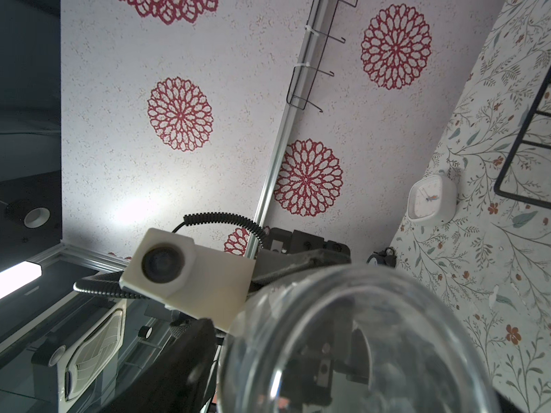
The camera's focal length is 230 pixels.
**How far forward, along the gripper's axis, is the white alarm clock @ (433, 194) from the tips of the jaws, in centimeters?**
About 35.4 cm along the axis.

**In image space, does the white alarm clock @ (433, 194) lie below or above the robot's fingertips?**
In the photo, the white alarm clock @ (433, 194) is above the robot's fingertips.

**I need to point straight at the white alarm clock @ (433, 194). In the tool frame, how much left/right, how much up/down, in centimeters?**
The gripper should go 24.0 cm to the right and 10.3 cm down.

